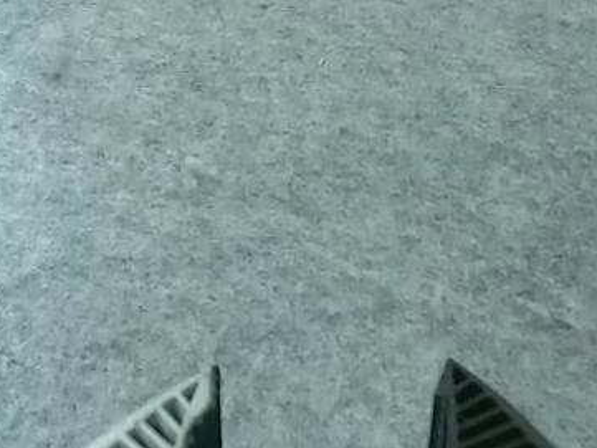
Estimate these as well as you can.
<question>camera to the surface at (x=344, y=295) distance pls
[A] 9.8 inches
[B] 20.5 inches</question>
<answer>[A] 9.8 inches</answer>
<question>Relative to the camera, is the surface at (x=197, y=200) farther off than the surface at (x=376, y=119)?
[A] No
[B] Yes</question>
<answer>[A] No</answer>
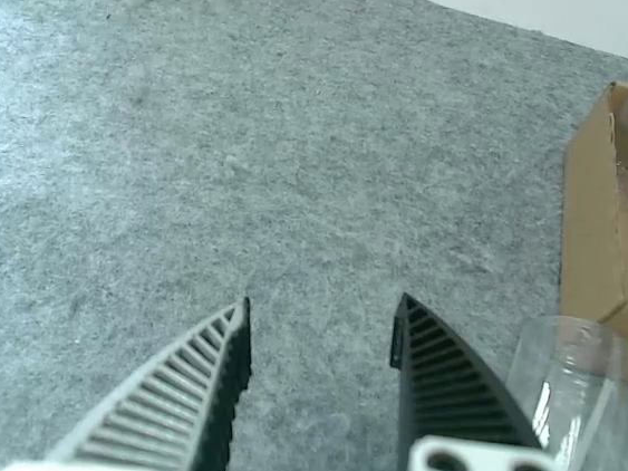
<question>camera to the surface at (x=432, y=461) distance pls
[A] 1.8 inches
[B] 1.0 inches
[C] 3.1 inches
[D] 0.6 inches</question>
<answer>[C] 3.1 inches</answer>
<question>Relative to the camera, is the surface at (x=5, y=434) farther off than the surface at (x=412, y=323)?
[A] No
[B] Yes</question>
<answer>[B] Yes</answer>
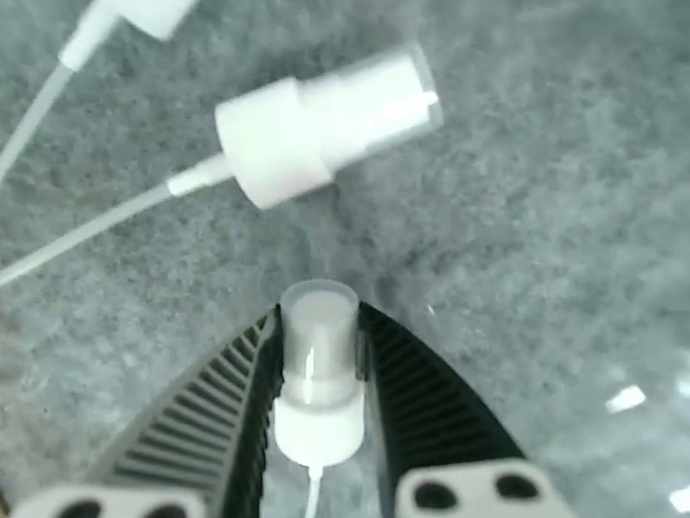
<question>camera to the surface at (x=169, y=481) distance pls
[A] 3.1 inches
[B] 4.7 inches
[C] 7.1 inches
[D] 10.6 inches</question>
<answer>[A] 3.1 inches</answer>
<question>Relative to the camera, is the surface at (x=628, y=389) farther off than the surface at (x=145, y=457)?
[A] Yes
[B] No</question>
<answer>[A] Yes</answer>
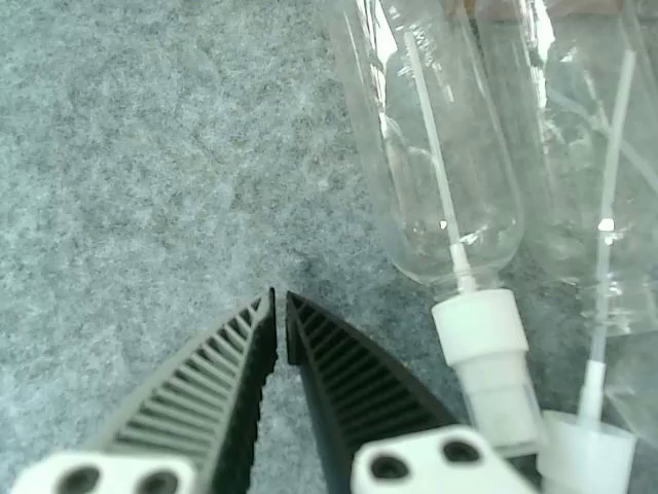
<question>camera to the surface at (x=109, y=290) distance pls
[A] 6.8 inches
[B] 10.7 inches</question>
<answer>[A] 6.8 inches</answer>
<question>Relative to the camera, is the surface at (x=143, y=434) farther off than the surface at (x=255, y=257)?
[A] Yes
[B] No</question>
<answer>[B] No</answer>
